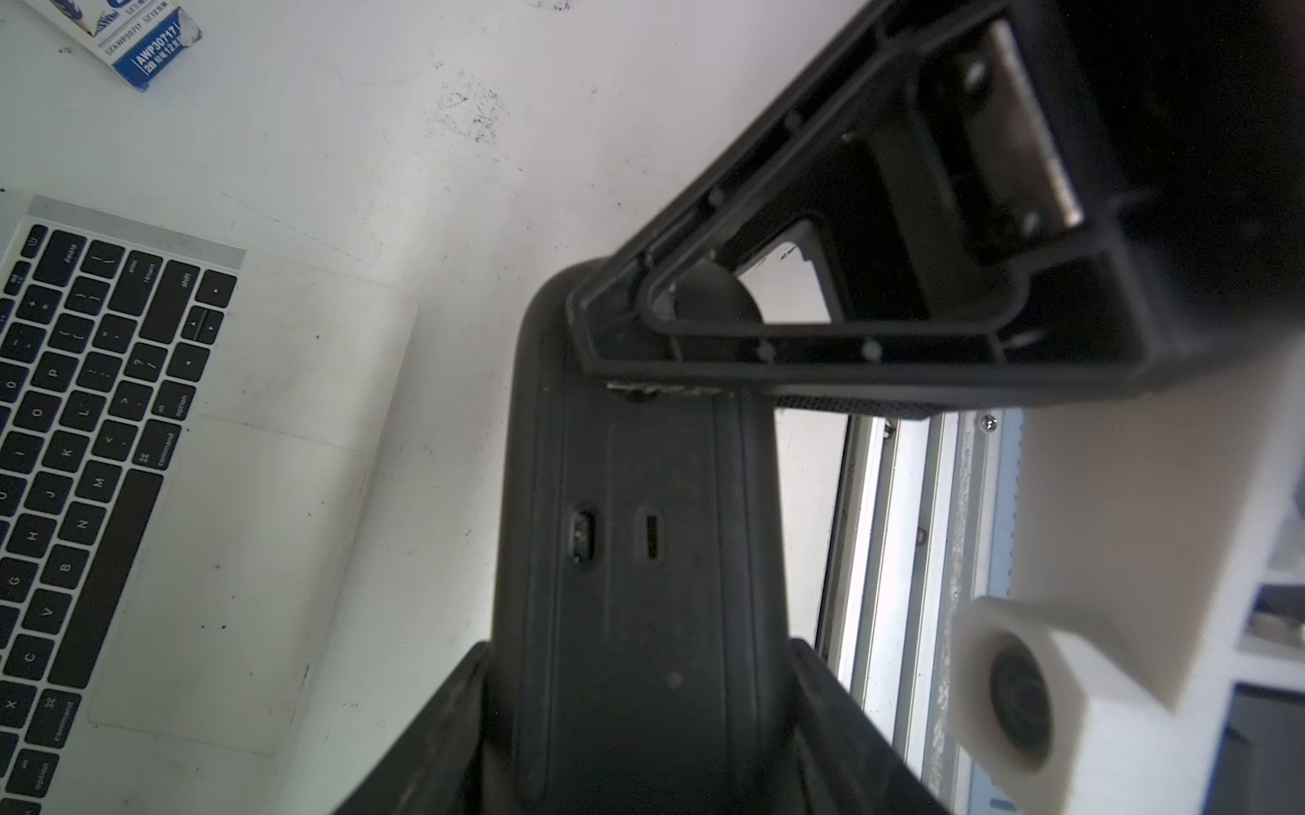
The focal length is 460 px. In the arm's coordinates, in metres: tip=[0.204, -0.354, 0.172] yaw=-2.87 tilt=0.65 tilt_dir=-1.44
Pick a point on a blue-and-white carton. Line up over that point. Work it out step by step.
Blue-and-white carton: at (133, 32)
Where the gripper would land: (646, 660)
Error right in the picture ≈ -0.260 m
Error up in the picture ≈ 0.258 m
Picture right, in the arm's axes = (cos(yaw), sin(yaw)) = (cos(-2.87), sin(-2.87)) = (-0.963, -0.268)
Picture up, in the arm's axes = (-sin(yaw), cos(yaw)) = (0.268, -0.963)
Move = error right * picture right + error up * picture up = -0.260 * (-0.963, -0.268) + 0.258 * (0.268, -0.963) = (0.320, -0.179) m
New position = tip + move = (0.204, -0.354) + (0.320, -0.179) = (0.524, -0.533) m
Length of the move = sqrt(0.320^2 + (-0.179)^2) = 0.367 m
Already lined up (within 0.02 m)? 0.367 >= 0.02, so no
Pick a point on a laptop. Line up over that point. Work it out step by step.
Laptop: at (201, 366)
Where the gripper would land: (646, 660)
Error right in the picture ≈ -0.211 m
Error up in the picture ≈ 0.090 m
Picture right, in the arm's axes = (cos(yaw), sin(yaw)) = (cos(-2.87), sin(-2.87)) = (-0.963, -0.268)
Picture up, in the arm's axes = (-sin(yaw), cos(yaw)) = (0.268, -0.963)
Move = error right * picture right + error up * picture up = -0.211 * (-0.963, -0.268) + 0.090 * (0.268, -0.963) = (0.227, -0.030) m
New position = tip + move = (0.204, -0.354) + (0.227, -0.030) = (0.431, -0.384) m
Length of the move = sqrt(0.227^2 + (-0.030)^2) = 0.229 m
Already lined up (within 0.02 m)? 0.229 >= 0.02, so no
